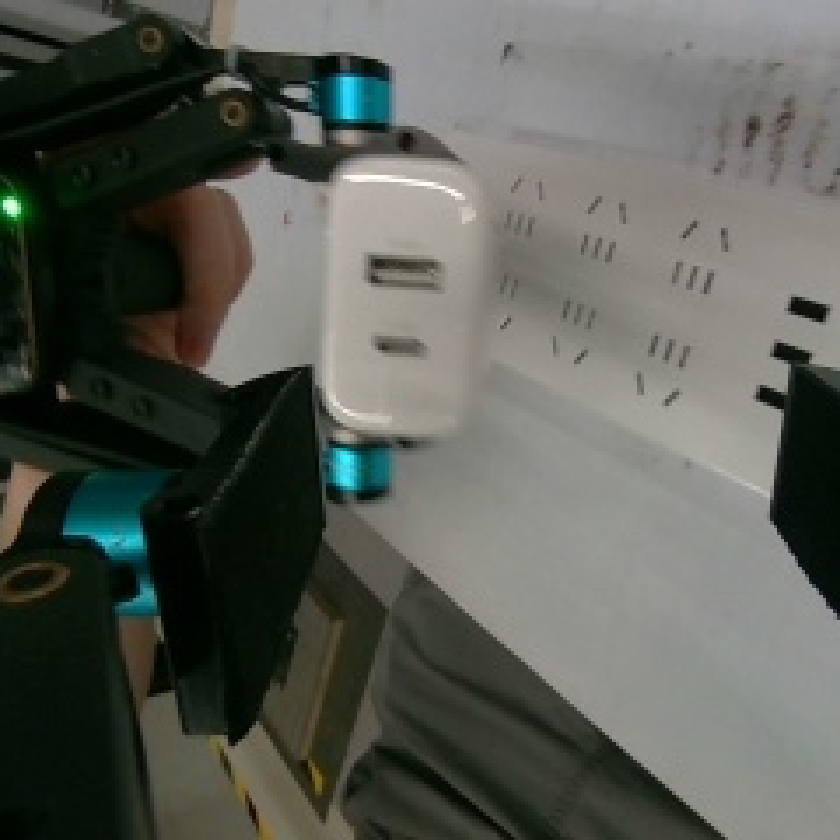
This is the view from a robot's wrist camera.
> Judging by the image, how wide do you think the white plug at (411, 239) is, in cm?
Looks like 3.3cm.
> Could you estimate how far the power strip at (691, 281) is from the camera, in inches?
Its depth is about 9.9in.
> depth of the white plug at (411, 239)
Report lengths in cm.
It's about 14.8cm away.
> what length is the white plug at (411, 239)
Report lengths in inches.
around 2.2in
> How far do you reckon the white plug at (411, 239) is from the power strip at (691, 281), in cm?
Roughly 13.3cm in a straight line.
